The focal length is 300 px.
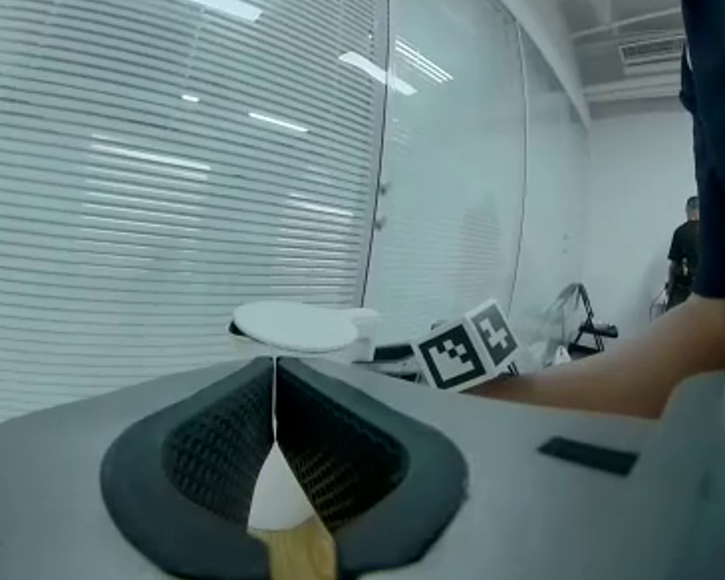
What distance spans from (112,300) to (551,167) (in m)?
2.463

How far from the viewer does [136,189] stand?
16.60 inches

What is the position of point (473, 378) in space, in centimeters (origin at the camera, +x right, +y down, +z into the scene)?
(10.7, 8.6, 30.1)

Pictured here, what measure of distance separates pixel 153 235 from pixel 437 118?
38.77 inches

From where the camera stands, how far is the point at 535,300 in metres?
2.030

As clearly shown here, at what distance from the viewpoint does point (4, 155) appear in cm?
23.4

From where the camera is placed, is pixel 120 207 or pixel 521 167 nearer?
pixel 120 207

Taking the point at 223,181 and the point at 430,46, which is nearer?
the point at 223,181

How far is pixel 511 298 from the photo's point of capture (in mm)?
1712

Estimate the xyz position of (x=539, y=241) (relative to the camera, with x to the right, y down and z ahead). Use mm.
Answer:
(1136, -258, 1889)

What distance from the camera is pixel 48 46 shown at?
0.216 metres

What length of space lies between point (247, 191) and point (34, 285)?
468mm

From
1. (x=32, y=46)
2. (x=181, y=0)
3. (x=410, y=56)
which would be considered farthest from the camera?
(x=410, y=56)

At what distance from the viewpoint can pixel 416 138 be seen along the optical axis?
91.0 cm

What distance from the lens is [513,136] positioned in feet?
4.683

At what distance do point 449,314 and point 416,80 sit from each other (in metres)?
0.882

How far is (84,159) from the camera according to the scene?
1.112 feet

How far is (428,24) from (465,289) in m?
1.050

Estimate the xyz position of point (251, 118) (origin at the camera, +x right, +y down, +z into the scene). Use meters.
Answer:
(-0.228, -0.369, 0.542)

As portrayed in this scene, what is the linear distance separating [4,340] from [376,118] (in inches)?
41.07

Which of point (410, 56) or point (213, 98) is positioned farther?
point (410, 56)

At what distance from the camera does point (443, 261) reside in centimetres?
114.8

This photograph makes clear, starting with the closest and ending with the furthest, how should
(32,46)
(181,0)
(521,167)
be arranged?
(32,46) < (181,0) < (521,167)
